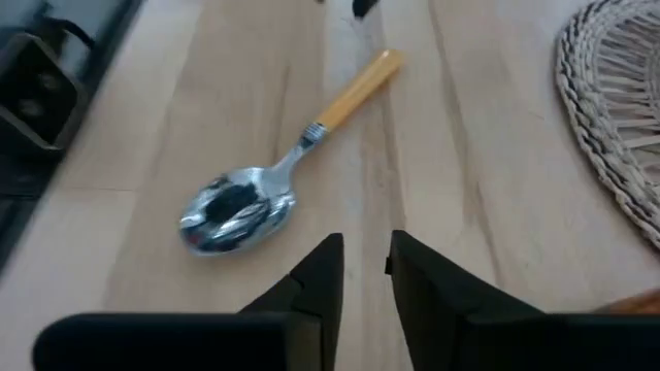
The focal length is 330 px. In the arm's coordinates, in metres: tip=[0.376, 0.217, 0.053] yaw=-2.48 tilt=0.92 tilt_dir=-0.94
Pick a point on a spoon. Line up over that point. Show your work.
Spoon: at (270, 177)
Spot straight below the gripper: (349, 290)
Offset right in the picture ≈ -0.040 m
Offset up in the picture ≈ 0.053 m
Picture right, in the arm's axes = (cos(yaw), sin(yaw)) = (cos(-2.48), sin(-2.48)) = (-0.789, -0.614)
Picture up, in the arm's axes = (-sin(yaw), cos(yaw)) = (0.614, -0.789)
Move = offset right * picture right + offset up * picture up = -0.040 * (-0.789, -0.614) + 0.053 * (0.614, -0.789) = (0.064, -0.017) m
Target = tip + move = (0.376, 0.217) + (0.064, -0.017) = (0.440, 0.200) m
Length of the move = sqrt(0.064^2 + (-0.017)^2) = 0.066 m
Lined up before the move (within 0.02 m)? 0.066 >= 0.02, so no
